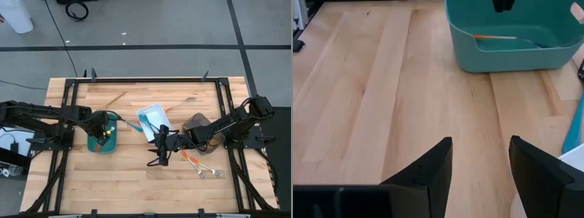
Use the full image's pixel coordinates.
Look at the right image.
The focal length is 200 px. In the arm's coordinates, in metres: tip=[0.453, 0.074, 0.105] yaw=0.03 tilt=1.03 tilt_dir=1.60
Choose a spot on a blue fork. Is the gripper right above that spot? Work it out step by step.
Blue fork: pixel (579, 112)
Where the gripper would land: (474, 197)
Offset right in the picture ≈ 0.141 m
Offset up in the picture ≈ 0.105 m
Picture right, in the arm's axes = (cos(yaw), sin(yaw)) = (cos(0.03), sin(0.03)) = (1.000, 0.030)
Picture up, in the arm's axes = (-sin(yaw), cos(yaw)) = (-0.030, 1.000)
Move = offset right · picture right + offset up · picture up = 0.141 · (1.000, 0.030) + 0.105 · (-0.030, 1.000) = (0.138, 0.109) m
Goal = tip + move = (0.453, 0.074) + (0.138, 0.109) = (0.591, 0.183) m
Length of the move = √(0.138² + 0.109²) = 0.176 m
Lined up (within 0.02 m)? 0.176 ≥ 0.02, so no
